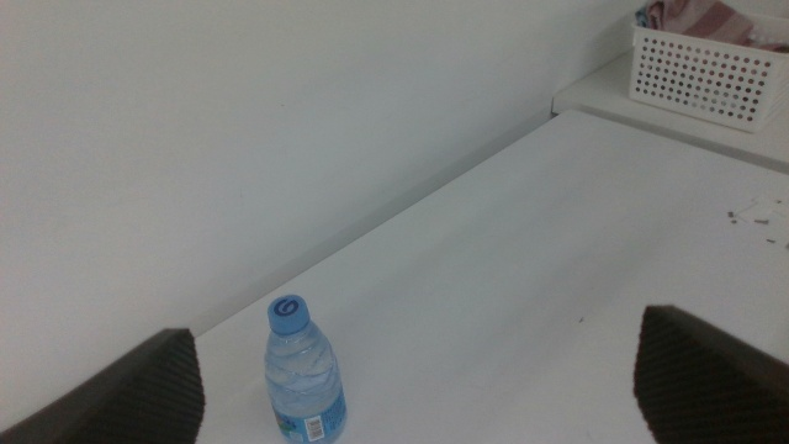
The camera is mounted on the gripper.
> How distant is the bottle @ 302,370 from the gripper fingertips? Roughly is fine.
14 in
